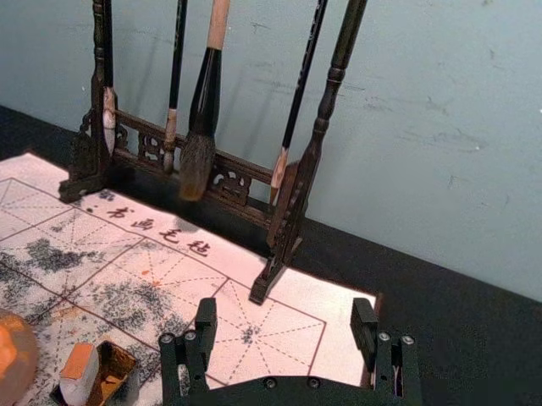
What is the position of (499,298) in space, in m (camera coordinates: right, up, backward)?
(0.267, -0.110, -0.383)

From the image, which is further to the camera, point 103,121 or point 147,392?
point 103,121

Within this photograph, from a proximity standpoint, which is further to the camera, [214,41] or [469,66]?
[469,66]

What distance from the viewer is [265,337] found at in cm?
27.5

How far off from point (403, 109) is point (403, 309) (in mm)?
218

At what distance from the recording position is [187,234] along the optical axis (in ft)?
1.210

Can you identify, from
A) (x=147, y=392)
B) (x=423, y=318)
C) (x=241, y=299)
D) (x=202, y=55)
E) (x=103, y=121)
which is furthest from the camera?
(x=202, y=55)

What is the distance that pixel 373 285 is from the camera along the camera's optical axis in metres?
0.358

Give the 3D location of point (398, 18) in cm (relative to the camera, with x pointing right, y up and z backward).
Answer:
(13.4, 19.2, -34.1)

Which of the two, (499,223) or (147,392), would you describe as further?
(499,223)

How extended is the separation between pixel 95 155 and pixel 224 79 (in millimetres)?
185

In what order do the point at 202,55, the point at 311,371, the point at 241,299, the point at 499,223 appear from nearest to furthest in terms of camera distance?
the point at 311,371
the point at 241,299
the point at 499,223
the point at 202,55

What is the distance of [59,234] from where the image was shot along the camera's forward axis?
33.2 cm

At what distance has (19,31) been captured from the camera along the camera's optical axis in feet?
1.698

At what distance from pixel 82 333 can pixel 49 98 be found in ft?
1.509

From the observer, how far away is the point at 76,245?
0.323 meters

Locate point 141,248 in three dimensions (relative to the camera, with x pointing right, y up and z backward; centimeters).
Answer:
(-12.9, -4.5, -33.4)

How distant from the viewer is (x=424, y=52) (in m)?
0.345

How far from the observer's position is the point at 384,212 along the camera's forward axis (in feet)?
1.392

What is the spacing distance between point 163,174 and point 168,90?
0.168 metres

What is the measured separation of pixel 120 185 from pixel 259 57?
0.786 ft

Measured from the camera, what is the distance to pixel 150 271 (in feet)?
1.018

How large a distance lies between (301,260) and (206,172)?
5.70 inches
